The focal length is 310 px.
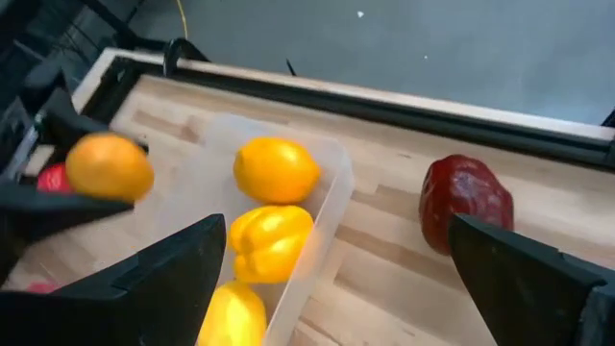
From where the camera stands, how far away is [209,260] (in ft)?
0.302

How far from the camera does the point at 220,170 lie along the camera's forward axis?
427 mm

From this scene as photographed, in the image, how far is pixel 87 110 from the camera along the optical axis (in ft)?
1.935

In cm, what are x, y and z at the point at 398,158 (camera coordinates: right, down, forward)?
(9.3, -1.8, 34.0)

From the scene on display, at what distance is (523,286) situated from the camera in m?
0.073

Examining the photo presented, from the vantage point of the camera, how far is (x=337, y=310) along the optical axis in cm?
30.2

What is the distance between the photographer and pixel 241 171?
331mm

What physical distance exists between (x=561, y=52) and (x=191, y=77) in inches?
53.41

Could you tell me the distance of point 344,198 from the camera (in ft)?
1.062

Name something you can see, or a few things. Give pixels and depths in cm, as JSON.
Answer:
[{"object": "citrus", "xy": [277, 167], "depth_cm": 31.3}, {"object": "yellow pepper", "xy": [270, 241], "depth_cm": 27.0}]

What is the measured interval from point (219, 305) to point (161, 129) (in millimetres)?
342

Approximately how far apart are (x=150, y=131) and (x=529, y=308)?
1.846ft

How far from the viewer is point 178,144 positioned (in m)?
0.481

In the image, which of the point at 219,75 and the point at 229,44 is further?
the point at 229,44

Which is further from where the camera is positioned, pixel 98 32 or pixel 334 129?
pixel 98 32

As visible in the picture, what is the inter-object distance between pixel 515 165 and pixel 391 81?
1.194m

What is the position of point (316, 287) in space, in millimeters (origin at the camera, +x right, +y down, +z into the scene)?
(4, 116, 319)

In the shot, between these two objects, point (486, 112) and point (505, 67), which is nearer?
point (486, 112)
